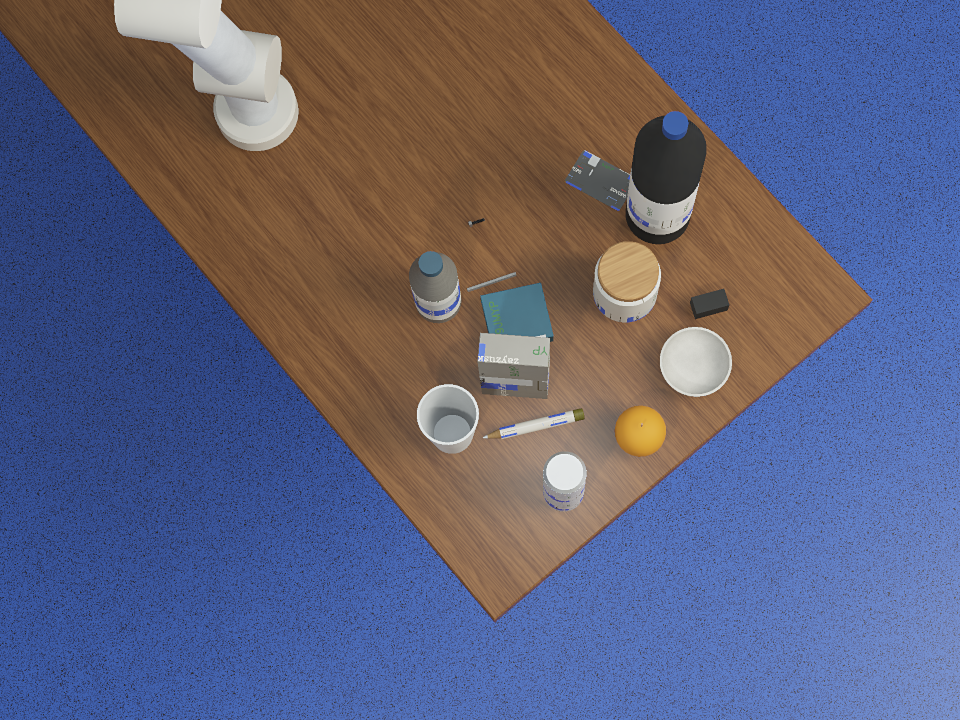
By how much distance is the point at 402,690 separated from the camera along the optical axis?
9.435 feet

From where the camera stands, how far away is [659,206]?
213.1cm

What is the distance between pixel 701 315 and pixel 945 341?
0.938 metres

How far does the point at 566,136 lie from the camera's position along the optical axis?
231.6cm

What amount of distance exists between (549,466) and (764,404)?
1.014 metres

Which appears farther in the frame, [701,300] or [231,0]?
[231,0]

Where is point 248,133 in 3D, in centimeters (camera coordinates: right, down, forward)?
(-31.5, -30.9, 229.6)

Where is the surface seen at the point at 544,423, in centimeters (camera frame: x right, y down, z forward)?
(8.4, 8.3, 219.7)

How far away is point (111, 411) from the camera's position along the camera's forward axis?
118.97 inches

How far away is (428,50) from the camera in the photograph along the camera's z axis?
2.357 meters

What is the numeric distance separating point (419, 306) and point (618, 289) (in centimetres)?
26.3

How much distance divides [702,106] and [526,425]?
1146 millimetres

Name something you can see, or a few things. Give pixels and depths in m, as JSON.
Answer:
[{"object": "marker", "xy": [538, 424], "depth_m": 2.197}, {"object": "box", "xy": [518, 312], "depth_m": 2.226}]

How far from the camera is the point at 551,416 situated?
7.219 feet

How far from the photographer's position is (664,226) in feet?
7.222

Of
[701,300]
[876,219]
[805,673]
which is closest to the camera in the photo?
[701,300]

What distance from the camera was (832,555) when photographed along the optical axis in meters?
2.909

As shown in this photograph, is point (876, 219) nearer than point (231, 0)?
No
